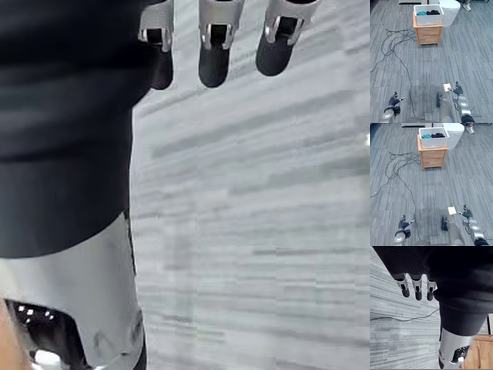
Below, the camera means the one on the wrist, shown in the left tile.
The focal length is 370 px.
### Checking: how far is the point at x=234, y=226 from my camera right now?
The camera is 74.9 centimetres from the point at x=234, y=226.

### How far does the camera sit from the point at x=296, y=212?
About 66.4 centimetres.

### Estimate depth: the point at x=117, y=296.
7.3 centimetres, roughly.

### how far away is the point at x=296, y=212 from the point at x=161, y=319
It comes to 41.2 centimetres.

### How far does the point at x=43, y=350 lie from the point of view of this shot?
About 7.6 centimetres from the camera.

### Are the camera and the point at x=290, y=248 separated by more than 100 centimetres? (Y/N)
N.

